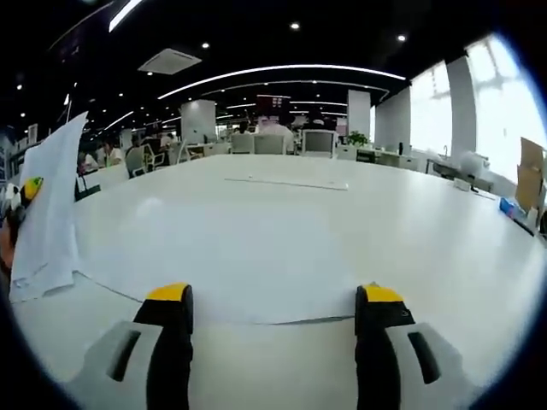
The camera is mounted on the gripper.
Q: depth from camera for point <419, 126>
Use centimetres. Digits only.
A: 269
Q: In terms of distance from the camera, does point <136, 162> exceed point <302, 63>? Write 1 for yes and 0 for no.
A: 0
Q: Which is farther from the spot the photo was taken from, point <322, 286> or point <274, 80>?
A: point <274, 80>
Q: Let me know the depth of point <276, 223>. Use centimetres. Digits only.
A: 23
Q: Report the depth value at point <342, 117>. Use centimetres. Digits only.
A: 535
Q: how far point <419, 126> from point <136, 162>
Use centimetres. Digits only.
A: 539
